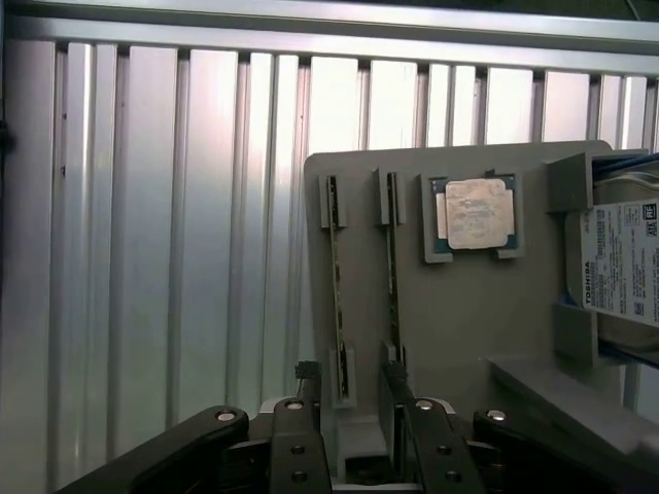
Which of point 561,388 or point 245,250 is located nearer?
point 561,388

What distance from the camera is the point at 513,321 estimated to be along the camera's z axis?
0.27 metres

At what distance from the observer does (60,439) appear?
0.27 metres

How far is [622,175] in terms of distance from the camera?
0.21 metres

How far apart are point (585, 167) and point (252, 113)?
20.7 cm

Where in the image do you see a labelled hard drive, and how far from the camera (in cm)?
(623, 261), 21.3 cm

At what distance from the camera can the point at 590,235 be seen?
237mm

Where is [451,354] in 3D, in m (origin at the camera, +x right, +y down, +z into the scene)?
(0.082, 0.068, 0.269)

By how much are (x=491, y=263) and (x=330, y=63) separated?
17.2cm

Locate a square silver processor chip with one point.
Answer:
[478, 212]

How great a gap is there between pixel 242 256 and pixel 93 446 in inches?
6.41

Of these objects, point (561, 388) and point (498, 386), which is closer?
point (561, 388)

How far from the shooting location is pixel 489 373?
27.0cm

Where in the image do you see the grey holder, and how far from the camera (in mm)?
[452,309], 268 mm

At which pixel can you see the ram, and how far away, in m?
[339,279], 0.265 m

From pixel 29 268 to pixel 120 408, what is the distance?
4.37 inches

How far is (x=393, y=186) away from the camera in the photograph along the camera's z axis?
23.9cm

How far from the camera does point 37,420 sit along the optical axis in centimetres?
26.8

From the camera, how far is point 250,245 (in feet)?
0.89

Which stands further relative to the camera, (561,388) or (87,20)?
(87,20)

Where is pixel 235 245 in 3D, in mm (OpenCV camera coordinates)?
(-62, -4, 270)
